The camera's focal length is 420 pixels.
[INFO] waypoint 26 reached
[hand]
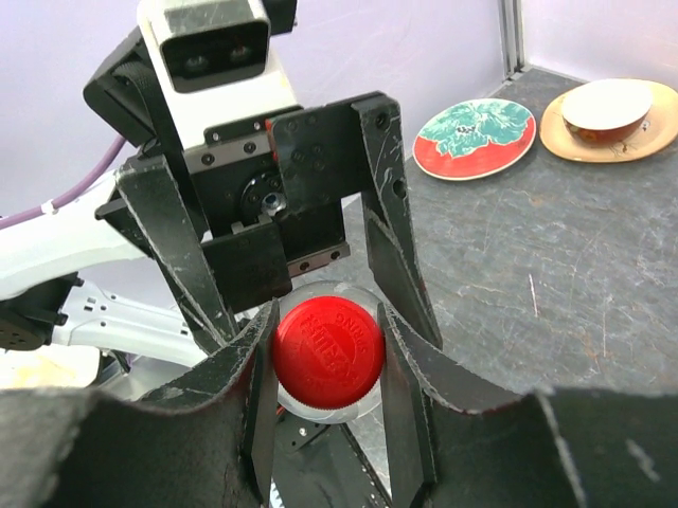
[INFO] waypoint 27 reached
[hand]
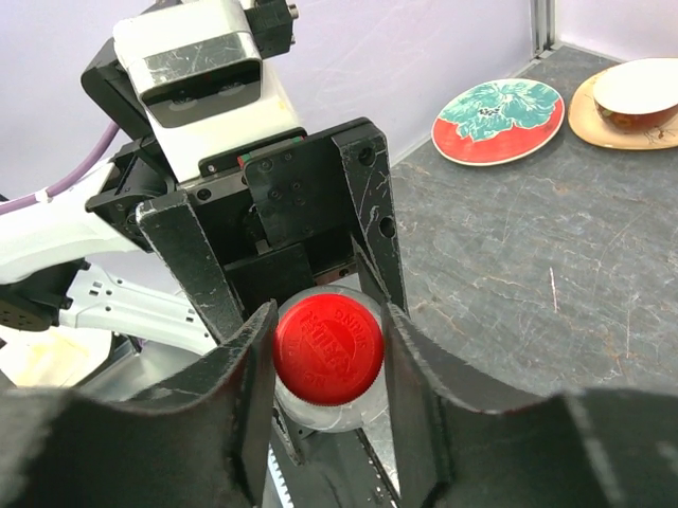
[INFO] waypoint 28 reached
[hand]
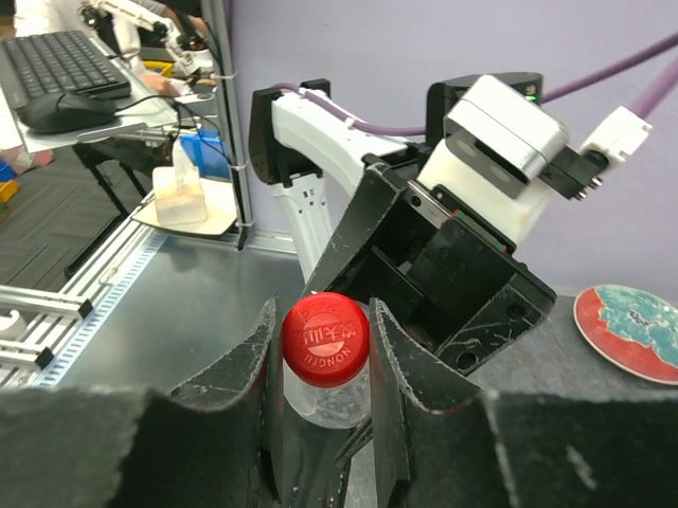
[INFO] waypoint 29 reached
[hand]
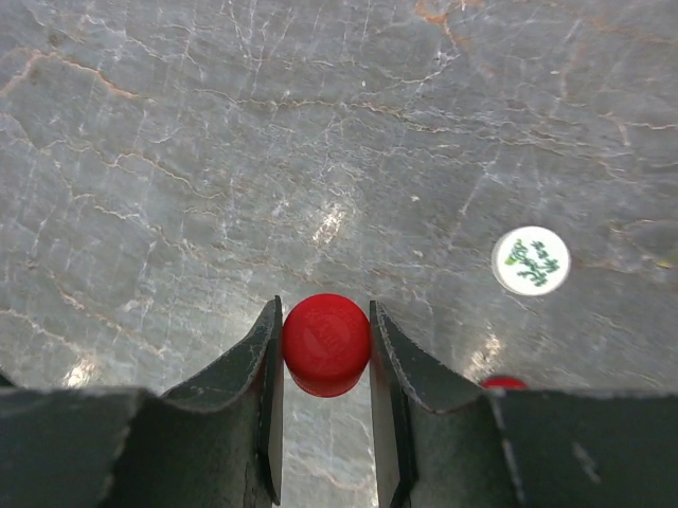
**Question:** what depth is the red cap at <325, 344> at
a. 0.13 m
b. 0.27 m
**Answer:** a. 0.13 m

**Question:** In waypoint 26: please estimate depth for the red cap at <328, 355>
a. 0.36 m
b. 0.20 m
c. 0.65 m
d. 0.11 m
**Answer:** d. 0.11 m

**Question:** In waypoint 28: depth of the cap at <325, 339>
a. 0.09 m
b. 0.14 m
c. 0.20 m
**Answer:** b. 0.14 m

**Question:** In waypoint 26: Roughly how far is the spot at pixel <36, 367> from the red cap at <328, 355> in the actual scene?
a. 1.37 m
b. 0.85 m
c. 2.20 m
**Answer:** b. 0.85 m

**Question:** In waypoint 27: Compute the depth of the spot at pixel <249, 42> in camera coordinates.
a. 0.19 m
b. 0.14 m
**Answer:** b. 0.14 m

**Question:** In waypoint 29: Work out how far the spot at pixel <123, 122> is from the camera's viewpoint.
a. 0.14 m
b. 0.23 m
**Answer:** b. 0.23 m

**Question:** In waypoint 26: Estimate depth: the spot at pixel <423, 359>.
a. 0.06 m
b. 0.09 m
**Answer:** b. 0.09 m

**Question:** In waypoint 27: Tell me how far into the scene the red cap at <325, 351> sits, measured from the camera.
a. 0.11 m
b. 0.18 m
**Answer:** a. 0.11 m

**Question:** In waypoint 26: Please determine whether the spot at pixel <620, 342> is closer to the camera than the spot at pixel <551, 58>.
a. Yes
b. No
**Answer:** a. Yes

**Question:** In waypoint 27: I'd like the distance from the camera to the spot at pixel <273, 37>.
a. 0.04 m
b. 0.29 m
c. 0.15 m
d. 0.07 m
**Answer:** c. 0.15 m

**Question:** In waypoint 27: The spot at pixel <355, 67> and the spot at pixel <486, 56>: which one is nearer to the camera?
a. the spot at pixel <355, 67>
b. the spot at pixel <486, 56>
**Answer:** a. the spot at pixel <355, 67>

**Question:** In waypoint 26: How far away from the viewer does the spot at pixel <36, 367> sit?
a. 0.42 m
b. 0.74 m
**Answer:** b. 0.74 m

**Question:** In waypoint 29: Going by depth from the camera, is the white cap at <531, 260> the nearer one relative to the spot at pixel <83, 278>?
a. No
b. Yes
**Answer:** b. Yes

